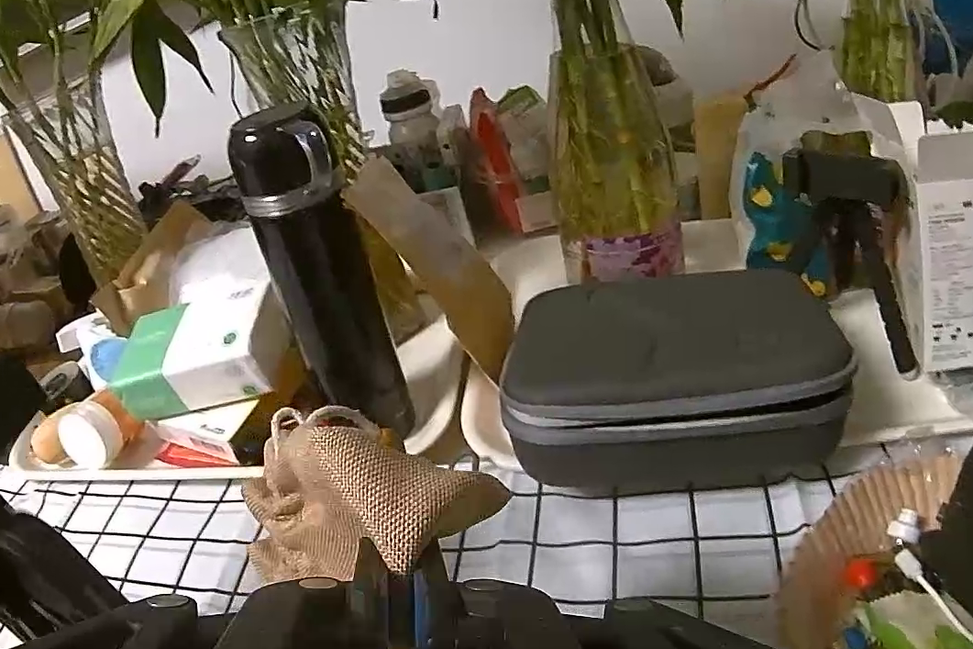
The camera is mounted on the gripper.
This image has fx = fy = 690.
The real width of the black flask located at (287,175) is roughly 0.06m.
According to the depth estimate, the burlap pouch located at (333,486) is 0.15m from the camera.
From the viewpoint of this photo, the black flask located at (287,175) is 0.37m away.
